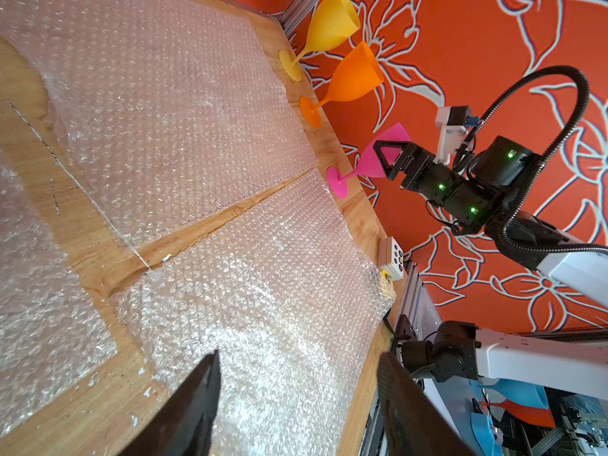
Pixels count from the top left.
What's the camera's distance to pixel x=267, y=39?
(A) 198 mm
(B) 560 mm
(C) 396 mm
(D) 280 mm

B

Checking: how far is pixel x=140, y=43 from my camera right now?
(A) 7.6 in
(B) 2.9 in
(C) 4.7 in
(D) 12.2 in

D

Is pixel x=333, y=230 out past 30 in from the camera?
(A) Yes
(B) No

B

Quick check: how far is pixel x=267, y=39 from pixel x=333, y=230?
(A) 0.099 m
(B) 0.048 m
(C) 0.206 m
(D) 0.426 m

D

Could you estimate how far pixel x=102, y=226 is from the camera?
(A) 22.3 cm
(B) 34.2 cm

A

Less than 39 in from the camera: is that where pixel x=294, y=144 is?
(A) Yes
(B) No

A

